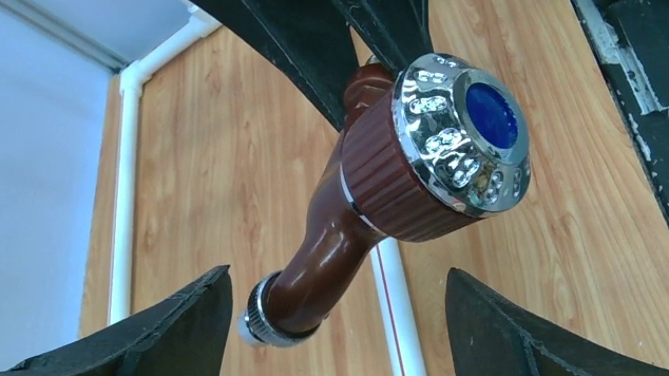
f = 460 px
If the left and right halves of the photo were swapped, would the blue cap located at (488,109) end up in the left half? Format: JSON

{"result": "yes"}

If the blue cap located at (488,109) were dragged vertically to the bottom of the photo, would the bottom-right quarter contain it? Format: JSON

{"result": "yes"}

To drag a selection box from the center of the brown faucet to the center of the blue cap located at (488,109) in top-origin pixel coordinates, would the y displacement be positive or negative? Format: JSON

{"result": "negative"}

